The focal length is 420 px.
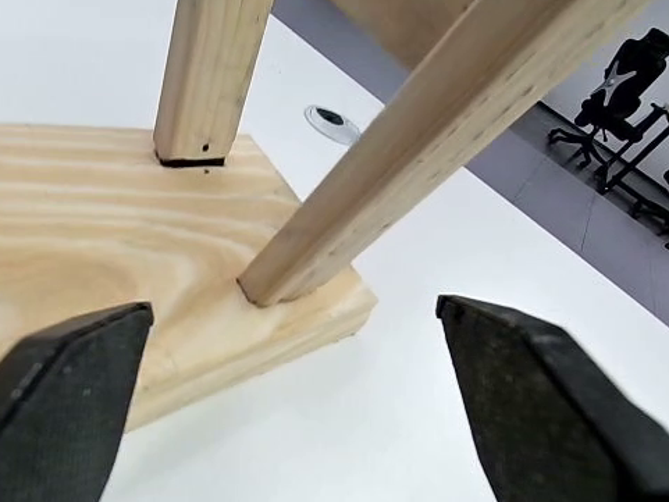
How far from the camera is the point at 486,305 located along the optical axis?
8.8 centimetres

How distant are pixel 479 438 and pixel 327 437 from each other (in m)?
0.088

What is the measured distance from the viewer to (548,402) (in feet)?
0.207

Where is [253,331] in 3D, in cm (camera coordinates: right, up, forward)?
(-3.0, -3.0, 15.4)

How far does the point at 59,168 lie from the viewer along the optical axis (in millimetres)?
168

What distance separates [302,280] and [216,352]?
0.128 feet

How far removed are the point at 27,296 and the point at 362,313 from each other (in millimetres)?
128

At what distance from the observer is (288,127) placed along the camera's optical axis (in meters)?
0.311

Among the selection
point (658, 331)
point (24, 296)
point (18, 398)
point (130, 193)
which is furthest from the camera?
point (658, 331)

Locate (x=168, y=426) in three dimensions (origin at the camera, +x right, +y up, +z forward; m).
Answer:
(-0.056, -0.059, 0.137)

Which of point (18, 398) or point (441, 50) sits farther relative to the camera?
point (441, 50)

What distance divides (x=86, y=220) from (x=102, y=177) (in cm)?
2.7

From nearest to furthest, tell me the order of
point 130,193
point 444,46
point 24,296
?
point 444,46
point 24,296
point 130,193

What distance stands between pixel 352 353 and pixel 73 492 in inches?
5.30

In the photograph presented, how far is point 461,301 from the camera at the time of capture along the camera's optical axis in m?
0.094

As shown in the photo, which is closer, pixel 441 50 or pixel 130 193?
pixel 441 50

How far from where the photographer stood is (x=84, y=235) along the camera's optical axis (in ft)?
0.495

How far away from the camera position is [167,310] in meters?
0.145

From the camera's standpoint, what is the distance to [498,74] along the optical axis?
0.091 metres

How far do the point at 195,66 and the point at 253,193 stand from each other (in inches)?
2.43

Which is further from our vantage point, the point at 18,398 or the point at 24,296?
the point at 24,296

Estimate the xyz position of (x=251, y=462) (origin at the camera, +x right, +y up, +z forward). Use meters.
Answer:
(-0.028, -0.072, 0.140)

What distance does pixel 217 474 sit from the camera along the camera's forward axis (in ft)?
0.438
